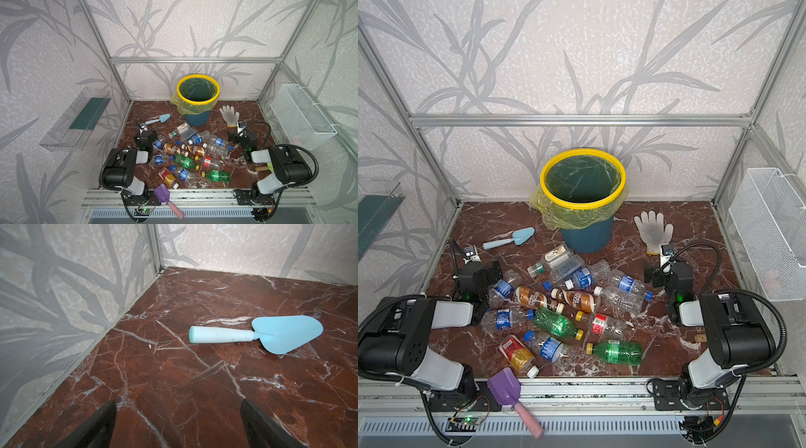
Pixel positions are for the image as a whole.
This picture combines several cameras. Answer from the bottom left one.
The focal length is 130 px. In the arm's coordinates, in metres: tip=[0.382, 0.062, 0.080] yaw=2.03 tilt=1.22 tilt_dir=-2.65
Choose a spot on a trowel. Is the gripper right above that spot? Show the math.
Trowel: at (286, 333)
Spot straight below the gripper: (182, 426)
Offset right in the image ≈ 0.170 m
Offset up in the image ≈ 0.109 m
Image right, in the arm's axes = (cos(yaw), sin(yaw)) = (cos(2.03), sin(2.03)) = (-0.443, 0.896)
Image up, in the arm's axes = (-sin(yaw), cos(yaw)) = (-0.896, -0.443)
Move = offset right × image right + offset up × image up = 0.170 × (-0.443, 0.896) + 0.109 × (-0.896, -0.443) = (-0.173, 0.104) m
Goal = tip + move = (0.382, 0.062) + (-0.173, 0.104) = (0.209, 0.166) m
Distance to move = √((-0.173)² + 0.104²) = 0.202 m
Lined up (within 0.02 m)? 0.202 ≥ 0.02, so no
